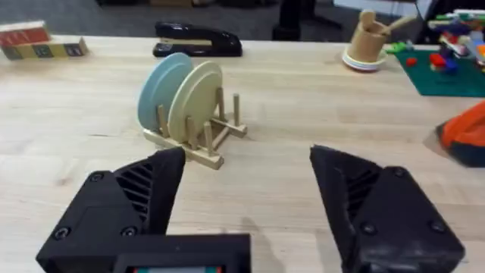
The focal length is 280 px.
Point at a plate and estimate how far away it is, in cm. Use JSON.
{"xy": [169, 74], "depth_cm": 34.6}
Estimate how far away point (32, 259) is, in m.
0.29
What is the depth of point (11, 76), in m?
0.52
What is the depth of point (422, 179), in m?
0.36
